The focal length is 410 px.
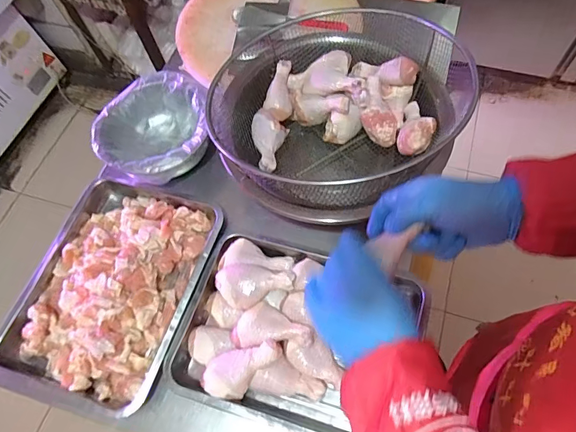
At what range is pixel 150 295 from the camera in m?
0.638

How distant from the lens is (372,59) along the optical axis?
75.2cm

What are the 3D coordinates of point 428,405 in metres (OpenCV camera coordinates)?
(0.113, 0.151, 0.322)

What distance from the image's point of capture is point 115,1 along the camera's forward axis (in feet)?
5.110

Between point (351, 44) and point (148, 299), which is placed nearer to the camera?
point (148, 299)

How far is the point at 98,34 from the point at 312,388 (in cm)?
183.3

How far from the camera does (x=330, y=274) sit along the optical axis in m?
0.398

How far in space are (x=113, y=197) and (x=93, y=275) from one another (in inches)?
6.49

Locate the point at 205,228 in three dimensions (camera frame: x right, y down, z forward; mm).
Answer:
(-141, 22, 711)

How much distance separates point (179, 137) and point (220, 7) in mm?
338

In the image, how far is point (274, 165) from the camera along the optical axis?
0.683 meters

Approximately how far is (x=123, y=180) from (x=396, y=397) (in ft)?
1.981

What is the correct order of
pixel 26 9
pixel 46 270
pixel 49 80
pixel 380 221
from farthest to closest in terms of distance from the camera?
pixel 49 80, pixel 26 9, pixel 46 270, pixel 380 221

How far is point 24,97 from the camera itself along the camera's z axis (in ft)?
5.858

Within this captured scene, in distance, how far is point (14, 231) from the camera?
1.797 meters

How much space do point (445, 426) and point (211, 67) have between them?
0.773m

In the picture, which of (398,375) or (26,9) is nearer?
(398,375)

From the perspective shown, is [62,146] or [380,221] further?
[62,146]

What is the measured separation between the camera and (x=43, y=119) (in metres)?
1.881

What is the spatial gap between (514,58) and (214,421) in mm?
1735

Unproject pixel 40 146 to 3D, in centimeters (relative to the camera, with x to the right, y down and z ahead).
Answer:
(-108.5, -30.4, 185.7)

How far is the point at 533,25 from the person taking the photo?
1.488m

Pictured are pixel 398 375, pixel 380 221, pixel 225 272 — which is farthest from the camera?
pixel 225 272
